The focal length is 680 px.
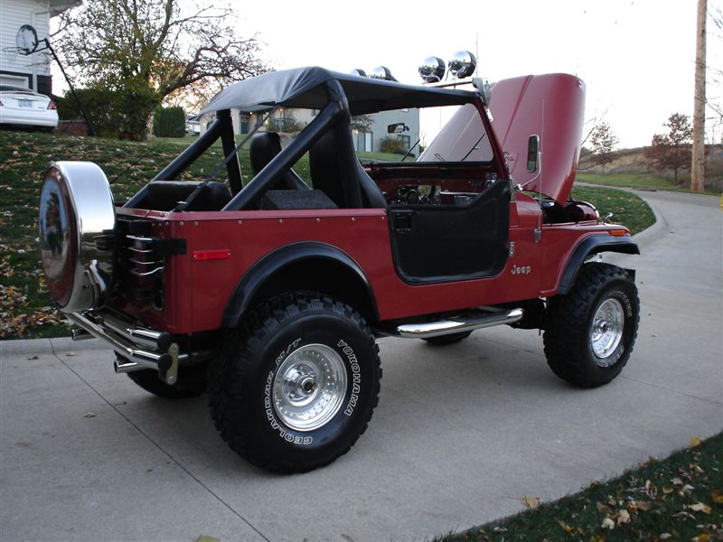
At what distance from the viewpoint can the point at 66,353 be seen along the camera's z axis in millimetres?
5746

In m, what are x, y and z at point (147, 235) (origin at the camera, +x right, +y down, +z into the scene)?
(-1.08, -0.18, 3.45)

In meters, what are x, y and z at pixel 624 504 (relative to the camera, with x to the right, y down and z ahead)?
(1.30, 1.15, 3.37)

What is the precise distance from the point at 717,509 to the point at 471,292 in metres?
1.89

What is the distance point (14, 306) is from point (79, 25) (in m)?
16.4

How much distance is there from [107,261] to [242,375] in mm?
899

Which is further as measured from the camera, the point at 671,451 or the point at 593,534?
the point at 671,451

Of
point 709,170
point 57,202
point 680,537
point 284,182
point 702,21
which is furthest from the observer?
point 709,170

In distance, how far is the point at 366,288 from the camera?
156 inches

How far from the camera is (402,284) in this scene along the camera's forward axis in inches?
164

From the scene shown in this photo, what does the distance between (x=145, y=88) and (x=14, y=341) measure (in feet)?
49.1

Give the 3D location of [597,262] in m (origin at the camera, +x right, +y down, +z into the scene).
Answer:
(1.88, -0.07, 5.44)

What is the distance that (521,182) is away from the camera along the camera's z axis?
17.0 ft

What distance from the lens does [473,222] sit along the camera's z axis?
452 cm

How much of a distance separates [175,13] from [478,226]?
20378mm

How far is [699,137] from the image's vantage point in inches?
934

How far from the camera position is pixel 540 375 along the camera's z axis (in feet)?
18.5

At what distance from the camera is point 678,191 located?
80.8 ft

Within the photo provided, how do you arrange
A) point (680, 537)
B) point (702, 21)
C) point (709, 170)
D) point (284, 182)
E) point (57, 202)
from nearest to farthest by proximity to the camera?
1. point (680, 537)
2. point (57, 202)
3. point (284, 182)
4. point (702, 21)
5. point (709, 170)

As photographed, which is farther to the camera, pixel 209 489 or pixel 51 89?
pixel 51 89

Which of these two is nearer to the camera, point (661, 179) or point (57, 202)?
point (57, 202)

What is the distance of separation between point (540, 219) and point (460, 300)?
94cm

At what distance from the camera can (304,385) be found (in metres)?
3.77
